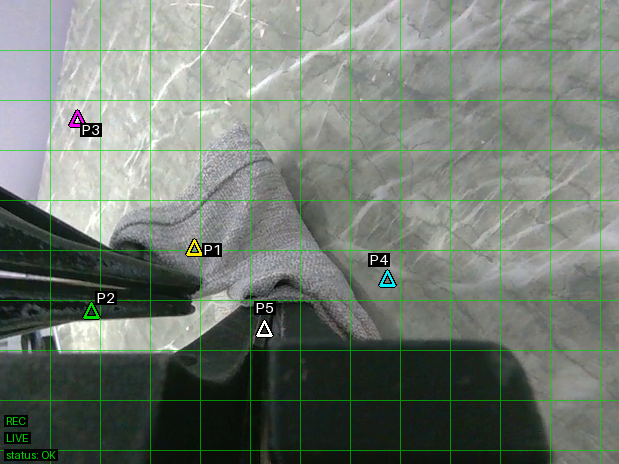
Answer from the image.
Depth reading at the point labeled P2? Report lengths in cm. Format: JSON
{"result_cm": 9.7}
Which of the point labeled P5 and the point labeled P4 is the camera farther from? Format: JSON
{"result": "point labeled P4"}
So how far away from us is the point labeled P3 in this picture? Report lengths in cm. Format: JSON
{"result_cm": 37.9}
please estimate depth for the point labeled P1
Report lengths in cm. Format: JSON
{"result_cm": 13.3}
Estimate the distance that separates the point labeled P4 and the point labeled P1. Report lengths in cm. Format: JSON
{"result_cm": 6.2}
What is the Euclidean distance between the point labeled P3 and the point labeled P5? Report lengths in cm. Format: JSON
{"result_cm": 37.4}
